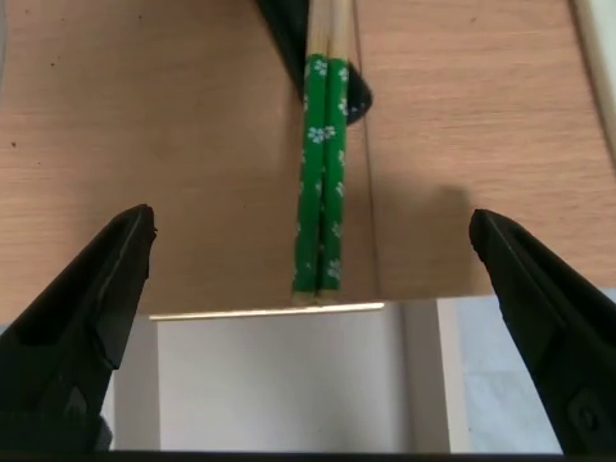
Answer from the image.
Of the two, point (607, 105) and point (247, 384), the one nearest the camera is point (607, 105).
Of the two, point (522, 118) and point (584, 397), the one nearest the camera is point (584, 397).
Of the two, point (352, 356) and point (109, 76), the one nearest the camera is point (109, 76).
The camera sees point (140, 51) at a depth of 16.8cm.
